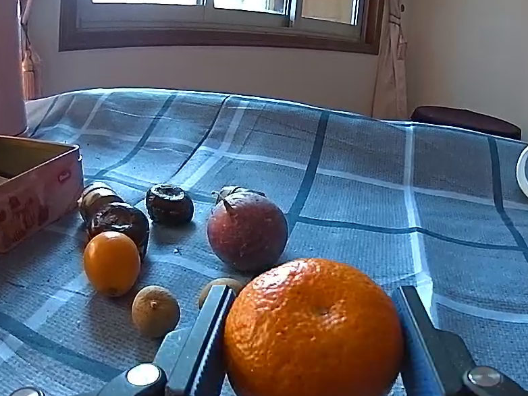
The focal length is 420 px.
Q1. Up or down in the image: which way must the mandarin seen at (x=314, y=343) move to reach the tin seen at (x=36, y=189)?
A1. up

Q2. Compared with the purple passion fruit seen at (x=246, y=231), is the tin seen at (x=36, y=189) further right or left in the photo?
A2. left

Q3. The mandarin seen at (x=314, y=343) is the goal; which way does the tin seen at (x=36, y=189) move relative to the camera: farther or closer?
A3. closer

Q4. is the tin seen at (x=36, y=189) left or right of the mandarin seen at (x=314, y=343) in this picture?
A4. left

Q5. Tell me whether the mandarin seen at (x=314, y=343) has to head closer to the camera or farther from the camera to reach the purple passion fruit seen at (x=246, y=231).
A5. farther

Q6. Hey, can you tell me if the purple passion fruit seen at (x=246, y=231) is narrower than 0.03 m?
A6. no

